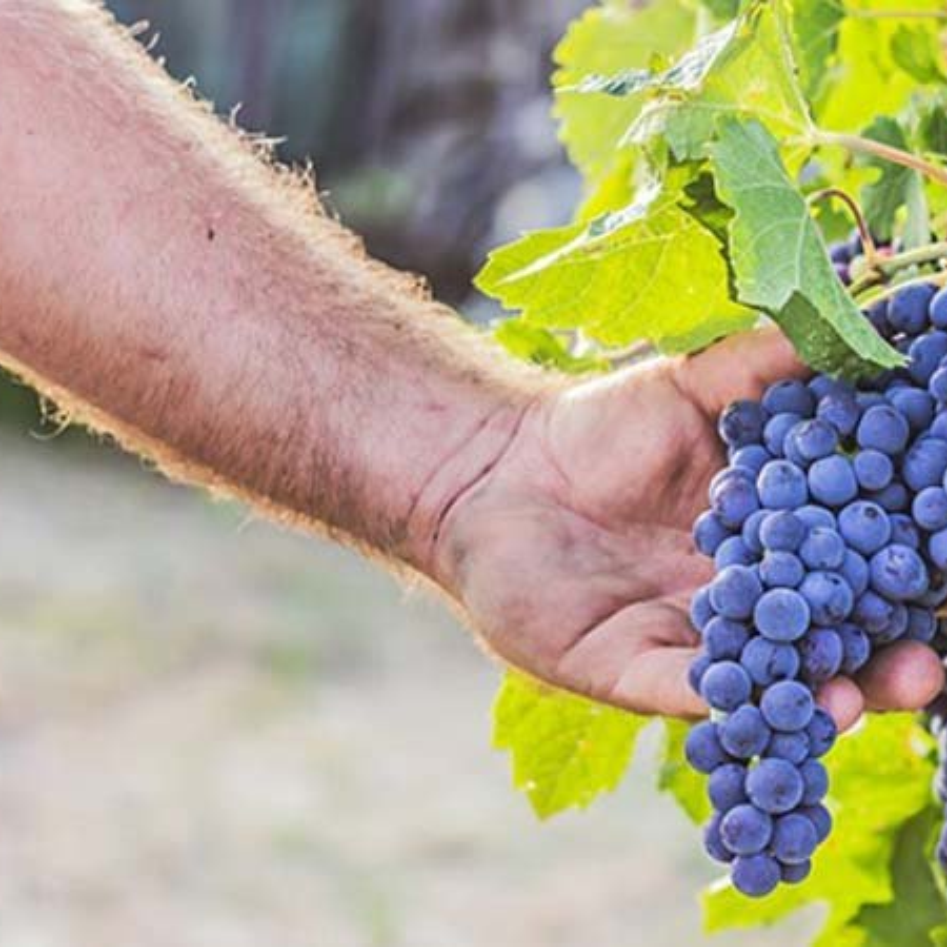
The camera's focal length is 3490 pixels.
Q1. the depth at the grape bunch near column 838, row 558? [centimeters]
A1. 103.0 centimeters

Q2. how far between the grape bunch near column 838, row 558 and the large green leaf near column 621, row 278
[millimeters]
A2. 145 millimeters

